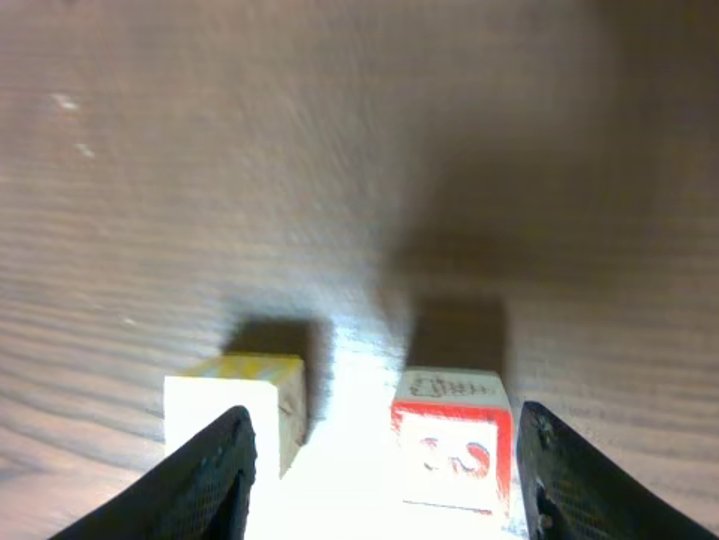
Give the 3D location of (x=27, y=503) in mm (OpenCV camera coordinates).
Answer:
(-118, 83, 177)

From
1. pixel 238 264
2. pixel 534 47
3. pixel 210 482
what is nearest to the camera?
pixel 210 482

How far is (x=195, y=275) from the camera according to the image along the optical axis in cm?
16.0

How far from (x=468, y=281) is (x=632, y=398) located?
0.058 m

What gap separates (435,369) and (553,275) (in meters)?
0.045

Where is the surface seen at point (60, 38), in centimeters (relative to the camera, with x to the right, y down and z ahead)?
(-10.0, -7.7, 16.5)

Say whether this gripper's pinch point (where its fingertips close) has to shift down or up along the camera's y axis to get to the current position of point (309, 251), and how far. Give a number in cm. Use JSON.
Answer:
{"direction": "up", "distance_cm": 4.0}

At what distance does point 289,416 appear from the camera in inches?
5.40

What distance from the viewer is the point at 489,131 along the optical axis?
0.140 metres

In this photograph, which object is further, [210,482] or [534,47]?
[534,47]

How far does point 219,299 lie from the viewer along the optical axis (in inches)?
6.26

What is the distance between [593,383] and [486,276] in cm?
4.4

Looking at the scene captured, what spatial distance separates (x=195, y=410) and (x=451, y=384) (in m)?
0.069

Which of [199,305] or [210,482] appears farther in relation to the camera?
[199,305]

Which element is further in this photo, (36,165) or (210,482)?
(36,165)

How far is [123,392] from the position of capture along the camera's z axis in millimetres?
167

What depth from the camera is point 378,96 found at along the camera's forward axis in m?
0.146

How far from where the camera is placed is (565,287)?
139mm

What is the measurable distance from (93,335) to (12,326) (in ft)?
0.104

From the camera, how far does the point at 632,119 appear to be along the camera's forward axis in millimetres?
133

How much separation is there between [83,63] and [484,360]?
162 millimetres

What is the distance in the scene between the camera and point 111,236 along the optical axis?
165mm

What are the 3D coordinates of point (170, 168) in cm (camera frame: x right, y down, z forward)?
(-6.1, -3.3, 16.0)

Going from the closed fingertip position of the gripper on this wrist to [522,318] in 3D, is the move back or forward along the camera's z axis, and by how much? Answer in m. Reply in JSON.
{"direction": "forward", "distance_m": 0.047}

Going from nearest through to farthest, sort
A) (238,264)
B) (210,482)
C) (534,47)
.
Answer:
1. (210,482)
2. (534,47)
3. (238,264)

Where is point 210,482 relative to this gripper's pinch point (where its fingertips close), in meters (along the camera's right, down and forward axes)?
(-0.026, -0.003, -0.021)

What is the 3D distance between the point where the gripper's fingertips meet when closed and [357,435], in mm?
61
